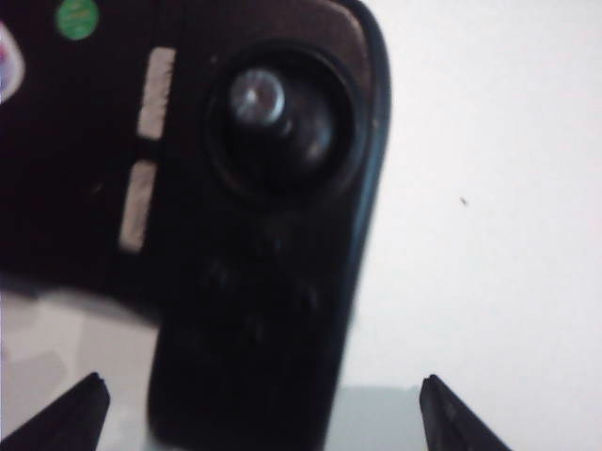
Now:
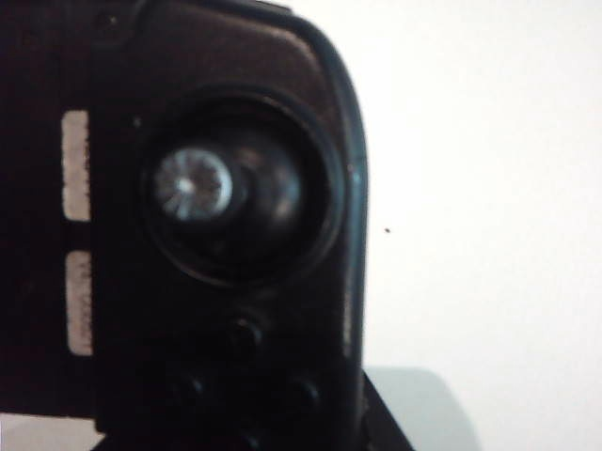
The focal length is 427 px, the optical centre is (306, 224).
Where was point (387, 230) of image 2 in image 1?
[462, 200]
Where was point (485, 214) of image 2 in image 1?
[556, 200]
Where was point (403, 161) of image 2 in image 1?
[488, 140]
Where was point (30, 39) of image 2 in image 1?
out of view
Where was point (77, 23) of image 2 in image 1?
out of view
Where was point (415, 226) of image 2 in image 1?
[488, 202]
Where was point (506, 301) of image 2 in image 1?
[560, 282]
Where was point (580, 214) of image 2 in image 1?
out of view
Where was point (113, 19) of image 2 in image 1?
out of view
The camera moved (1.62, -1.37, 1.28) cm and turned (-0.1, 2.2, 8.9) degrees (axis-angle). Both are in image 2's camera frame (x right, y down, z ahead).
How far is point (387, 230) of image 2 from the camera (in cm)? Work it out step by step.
In image 1: (462, 200)
Lens distortion: small
Corrected for the turn = (462, 200) rotated by (0.1, -2.2, -8.9) degrees = (438, 177)
Disparity in y = 177 - 230 = -53 px
Pixels from centre = 177 - 224 = -47 px
Depth = (focal length * move down - pixels from centre * move ahead) / disparity = (427 * (-1.37) - (-47) * 1.28) / (-53) = (-584.99 - (-60.16)) / (-53) = -524.83 / (-53) = 9.9 cm
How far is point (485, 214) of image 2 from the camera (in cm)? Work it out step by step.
In image 1: (556, 200)
Lens distortion: small
Corrected for the turn = (556, 200) rotated by (0.1, -2.2, -8.9) degrees = (528, 163)
Disparity in y = 163 - 214 = -51 px
Pixels from centre = 163 - 224 = -61 px
Depth = (focal length * move down - pixels from centre * move ahead) / disparity = (427 * (-1.37) - (-61) * 1.28) / (-51) = (-584.99 - (-78.08)) / (-51) = -506.91 / (-51) = 9.9 cm
